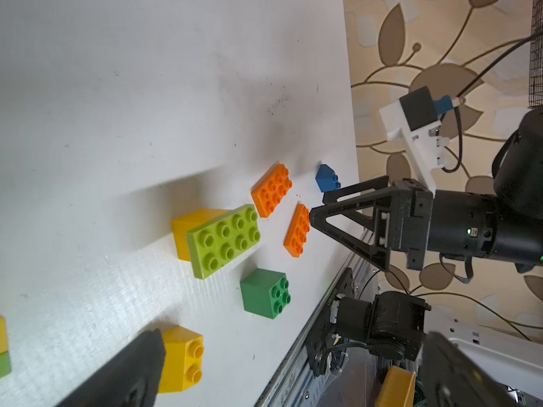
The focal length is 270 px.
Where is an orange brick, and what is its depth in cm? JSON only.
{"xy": [299, 226], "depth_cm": 36.5}
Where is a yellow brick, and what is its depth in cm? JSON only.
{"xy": [183, 342], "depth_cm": 18.9}
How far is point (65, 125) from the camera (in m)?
0.151
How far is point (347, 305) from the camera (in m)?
0.453
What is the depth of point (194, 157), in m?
0.226
